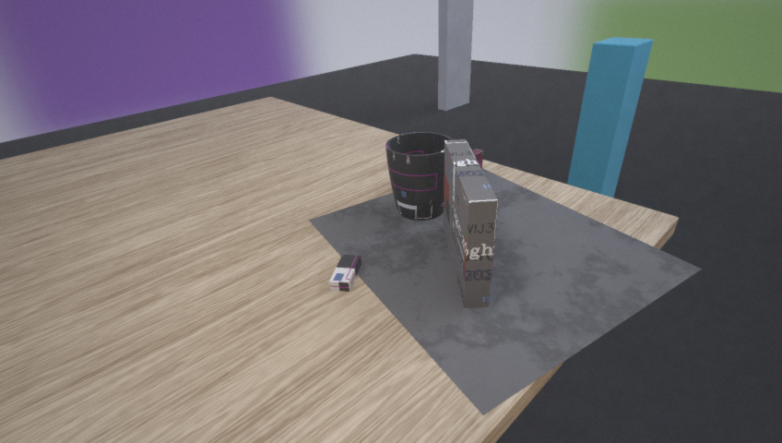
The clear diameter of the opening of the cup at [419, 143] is 8.7 centimetres.
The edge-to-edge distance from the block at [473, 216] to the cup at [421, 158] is 1.6 centimetres.
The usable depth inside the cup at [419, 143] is 9.9 centimetres.
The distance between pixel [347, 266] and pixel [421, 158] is 16.9 centimetres.
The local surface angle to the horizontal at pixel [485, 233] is 90 deg.
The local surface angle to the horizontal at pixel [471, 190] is 0 deg.
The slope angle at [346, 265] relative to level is 0 deg.
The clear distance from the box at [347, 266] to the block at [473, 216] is 11.2 centimetres.
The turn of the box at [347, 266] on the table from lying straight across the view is 79 deg.
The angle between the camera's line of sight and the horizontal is 31 deg.
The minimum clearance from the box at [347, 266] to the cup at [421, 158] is 11.8 centimetres.
